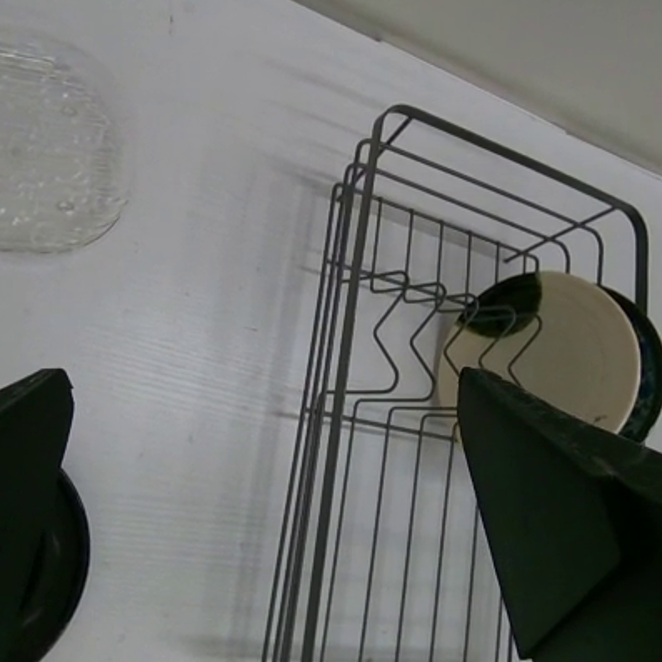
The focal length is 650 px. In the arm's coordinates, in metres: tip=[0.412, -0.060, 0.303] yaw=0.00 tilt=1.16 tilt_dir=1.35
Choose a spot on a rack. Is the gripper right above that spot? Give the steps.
Rack: pixel (386, 601)
Where the gripper would land: (72, 431)
Offset right in the picture ≈ 0.230 m
Offset up in the picture ≈ -0.122 m
Picture right, in the arm's axes = (cos(yaw), sin(yaw)) = (cos(0.00), sin(0.00)) = (1.000, 0.000)
Picture up, in the arm's axes = (-sin(yaw), cos(yaw)) = (0.000, 1.000)
Move = offset right × picture right + offset up × picture up = 0.230 × (1.000, 0.000) + (-0.122) × (0.000, 1.000) = (0.230, -0.122) m
New position = tip + move = (0.412, -0.060) + (0.230, -0.122) = (0.642, -0.182) m
Length of the move = √(0.230² + (-0.122)²) = 0.260 m
Lined up (within 0.02 m)? 0.260 ≥ 0.02, so no
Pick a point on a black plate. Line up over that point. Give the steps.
Black plate: pixel (59, 572)
Where the gripper would land: (72, 431)
Offset right in the picture ≈ -0.005 m
Offset up in the picture ≈ -0.082 m
Picture right, in the arm's axes = (cos(yaw), sin(yaw)) = (cos(0.00), sin(0.00)) = (1.000, 0.000)
Picture up, in the arm's axes = (-sin(yaw), cos(yaw)) = (0.000, 1.000)
Move = offset right × picture right + offset up × picture up = -0.005 × (1.000, 0.000) + (-0.082) × (0.000, 1.000) = (-0.005, -0.082) m
New position = tip + move = (0.412, -0.060) + (-0.005, -0.082) = (0.407, -0.142) m
Length of the move = √((-0.005)² + (-0.082)²) = 0.082 m
Already lined up (within 0.02 m)? 0.082 ≥ 0.02, so no
